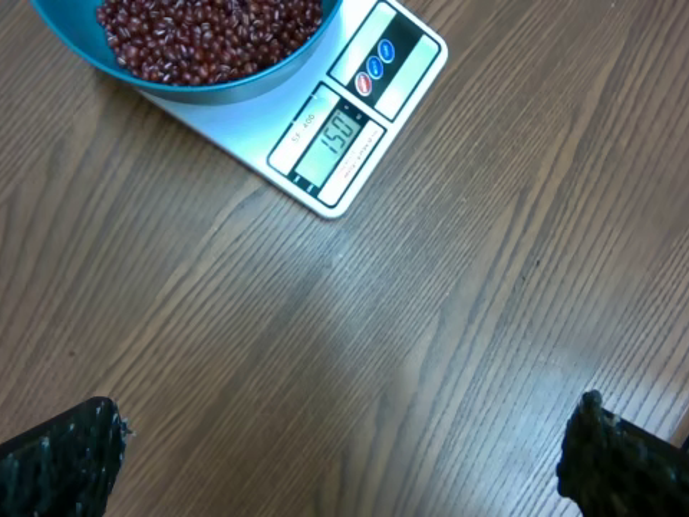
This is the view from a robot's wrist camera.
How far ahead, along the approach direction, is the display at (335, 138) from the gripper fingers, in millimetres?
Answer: 247 millimetres
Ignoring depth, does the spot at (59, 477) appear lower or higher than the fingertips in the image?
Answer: Lower
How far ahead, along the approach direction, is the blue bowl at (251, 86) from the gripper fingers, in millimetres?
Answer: 194 millimetres
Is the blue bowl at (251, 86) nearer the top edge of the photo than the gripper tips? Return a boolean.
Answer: True
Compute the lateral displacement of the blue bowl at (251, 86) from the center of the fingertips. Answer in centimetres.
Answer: 5.2 centimetres left
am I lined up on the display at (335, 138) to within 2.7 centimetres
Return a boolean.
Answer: True
